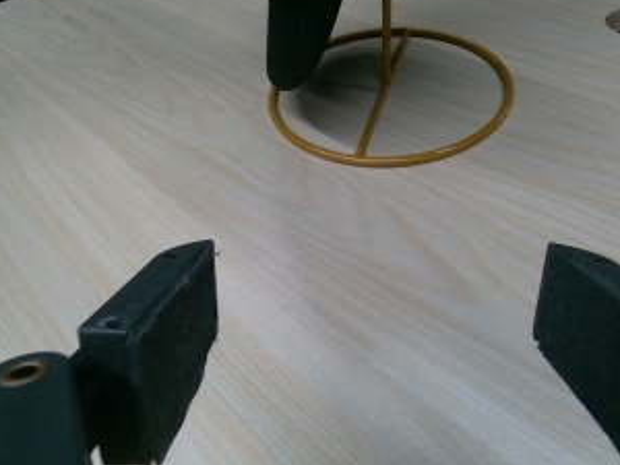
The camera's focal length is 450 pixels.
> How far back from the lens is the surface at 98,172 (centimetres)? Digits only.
27.9
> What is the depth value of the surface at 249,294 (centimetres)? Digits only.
20.4
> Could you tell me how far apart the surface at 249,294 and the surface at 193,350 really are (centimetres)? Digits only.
12.1
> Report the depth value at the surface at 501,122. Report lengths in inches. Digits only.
9.9
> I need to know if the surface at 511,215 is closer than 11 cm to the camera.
no
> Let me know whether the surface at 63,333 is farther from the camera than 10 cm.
yes
